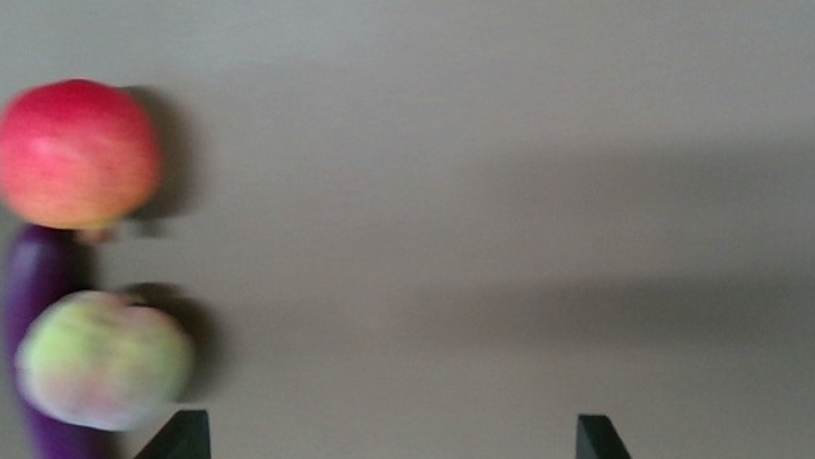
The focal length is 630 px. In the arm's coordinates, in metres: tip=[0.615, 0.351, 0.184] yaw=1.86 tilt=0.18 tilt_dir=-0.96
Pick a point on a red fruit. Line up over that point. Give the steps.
Red fruit: pixel (73, 155)
Where the gripper would land: (476, 250)
Offset right in the image ≈ -0.189 m
Offset up in the image ≈ 0.059 m
Image right, in the arm's axes = (cos(yaw), sin(yaw)) = (cos(1.86), sin(1.86)) = (-0.285, 0.958)
Image up, in the arm's axes = (-sin(yaw), cos(yaw)) = (-0.958, -0.285)
Move = offset right · image right + offset up · image up = -0.189 · (-0.285, 0.958) + 0.059 · (-0.958, -0.285) = (-0.003, -0.198) m
New position = tip + move = (0.615, 0.351) + (-0.003, -0.198) = (0.612, 0.153) m
Length of the move = √((-0.003)² + (-0.198)²) = 0.198 m
Lined up before the move (within 0.02 m)? 0.198 ≥ 0.02, so no
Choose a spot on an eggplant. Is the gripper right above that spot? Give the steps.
Eggplant: pixel (76, 456)
Where the gripper would land: (476, 250)
Offset right in the image ≈ -0.241 m
Offset up in the image ≈ -0.130 m
Image right, in the arm's axes = (cos(yaw), sin(yaw)) = (cos(1.86), sin(1.86)) = (-0.285, 0.958)
Image up, in the arm's axes = (-sin(yaw), cos(yaw)) = (-0.958, -0.285)
Move = offset right · image right + offset up · image up = -0.241 · (-0.285, 0.958) + (-0.130) · (-0.958, -0.285) = (0.193, -0.194) m
New position = tip + move = (0.615, 0.351) + (0.193, -0.194) = (0.808, 0.157) m
Length of the move = √(0.193² + (-0.194)²) = 0.274 m
Lined up (within 0.02 m)? 0.274 ≥ 0.02, so no
